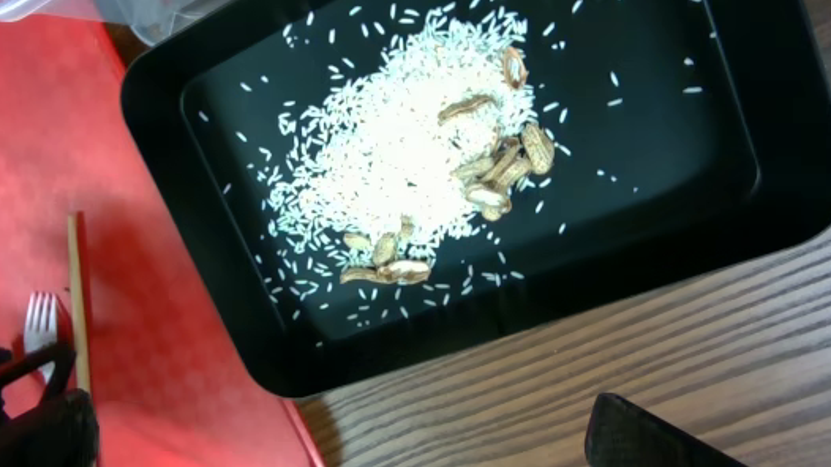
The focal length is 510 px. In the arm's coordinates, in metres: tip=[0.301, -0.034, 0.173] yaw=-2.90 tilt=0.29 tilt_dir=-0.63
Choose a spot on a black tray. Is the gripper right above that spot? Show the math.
Black tray: at (722, 156)
Where the gripper would land: (408, 225)
Gap right in the picture ≈ 0.142 m
Gap up in the picture ≈ 0.038 m
Picture right, in the arm's axes = (cos(yaw), sin(yaw)) = (cos(-2.90), sin(-2.90)) = (-0.971, -0.239)
Picture up, in the arm's axes = (-sin(yaw), cos(yaw)) = (0.239, -0.971)
Move = gap right * picture right + gap up * picture up = 0.142 * (-0.971, -0.239) + 0.038 * (0.239, -0.971) = (-0.129, -0.071) m
Goal = tip + move = (0.301, -0.034) + (-0.129, -0.071) = (0.172, -0.105) m
Length of the move = sqrt((-0.129)^2 + (-0.071)^2) = 0.147 m
Lined up (within 0.02 m)? 0.147 >= 0.02, so no
